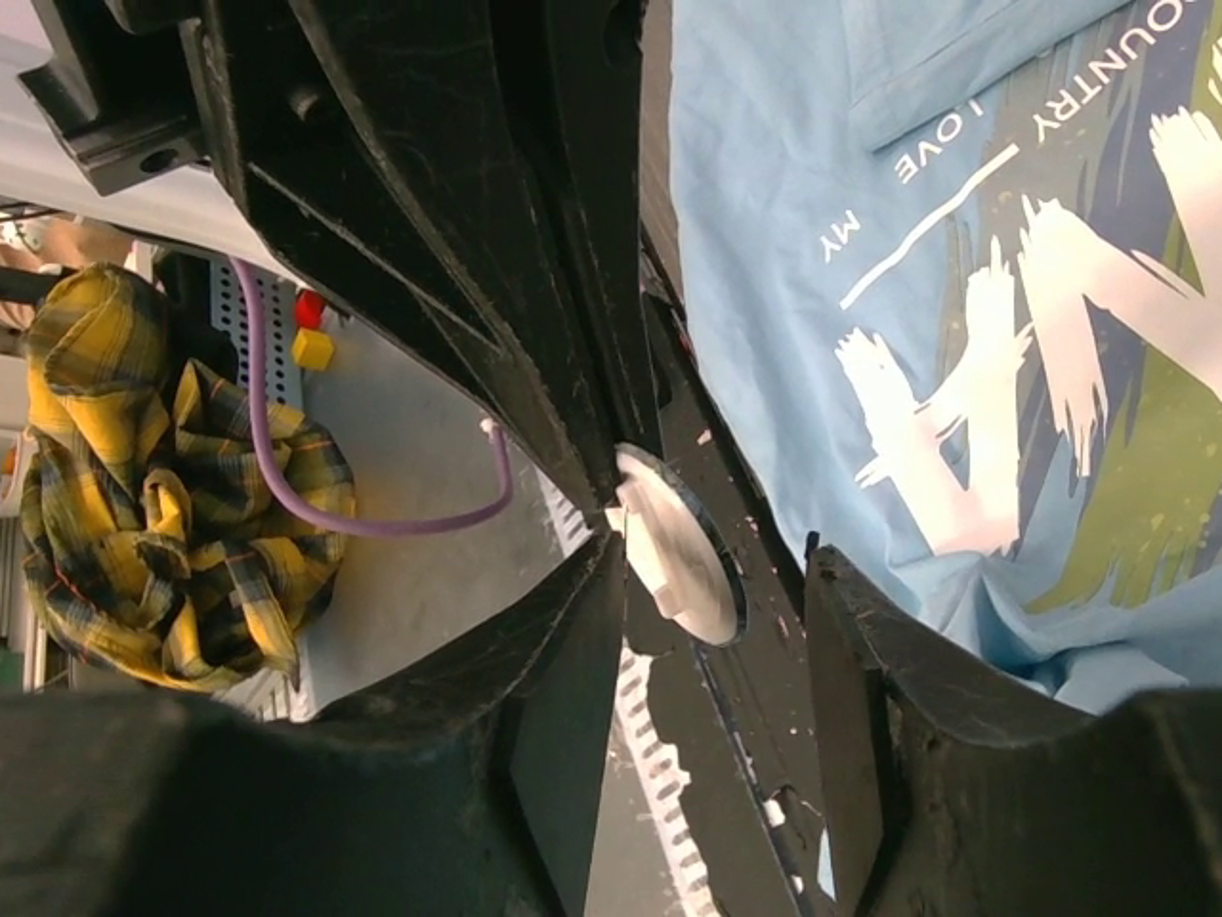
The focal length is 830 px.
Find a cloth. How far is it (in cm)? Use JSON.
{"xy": [180, 574], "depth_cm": 61.0}
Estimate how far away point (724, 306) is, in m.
0.402
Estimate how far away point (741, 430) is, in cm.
38.5
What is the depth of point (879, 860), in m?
0.074
